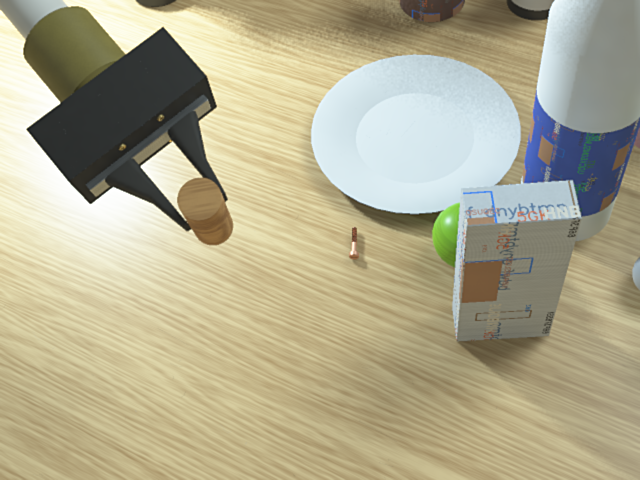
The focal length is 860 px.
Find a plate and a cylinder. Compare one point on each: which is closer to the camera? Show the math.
Plate: at (415, 133), depth ≈ 89.4 cm
Cylinder: at (205, 211), depth ≈ 57.5 cm
Comparison: 57.5 < 89.4
Closer: cylinder
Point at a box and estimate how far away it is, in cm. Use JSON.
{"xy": [512, 258], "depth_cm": 65.0}
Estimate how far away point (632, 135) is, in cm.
70.1
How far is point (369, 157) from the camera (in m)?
0.881
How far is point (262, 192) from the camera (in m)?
0.874
